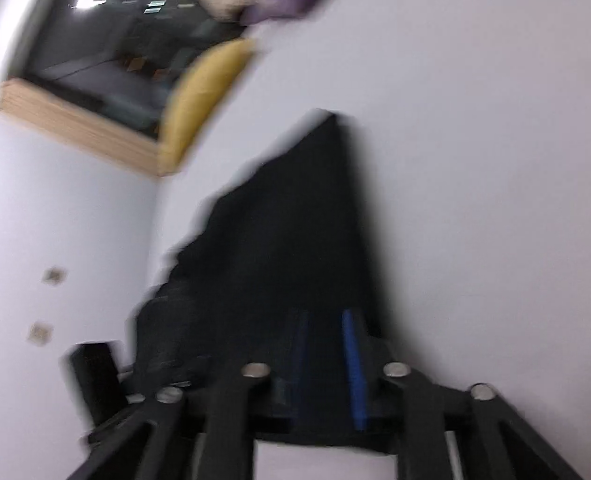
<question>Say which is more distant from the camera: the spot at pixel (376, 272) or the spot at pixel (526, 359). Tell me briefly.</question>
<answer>The spot at pixel (376, 272) is the more distant one.</answer>
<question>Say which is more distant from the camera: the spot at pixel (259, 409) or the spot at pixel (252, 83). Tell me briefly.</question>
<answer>The spot at pixel (252, 83) is the more distant one.</answer>
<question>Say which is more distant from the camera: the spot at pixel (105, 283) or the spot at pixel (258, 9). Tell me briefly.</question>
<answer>The spot at pixel (105, 283) is the more distant one.</answer>
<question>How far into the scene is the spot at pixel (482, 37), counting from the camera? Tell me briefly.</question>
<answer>It's roughly 5.7 inches from the lens.</answer>
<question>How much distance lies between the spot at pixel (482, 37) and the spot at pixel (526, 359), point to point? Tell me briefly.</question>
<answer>8.7 inches or so.</answer>
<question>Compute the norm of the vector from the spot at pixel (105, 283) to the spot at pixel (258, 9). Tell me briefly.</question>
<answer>About 50.3 inches, straight-line.</answer>
